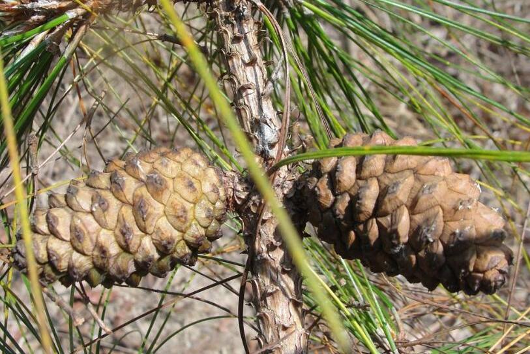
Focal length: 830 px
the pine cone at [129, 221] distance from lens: 34.3 centimetres.
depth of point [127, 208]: 34.6 centimetres.
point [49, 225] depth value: 33.4 centimetres.
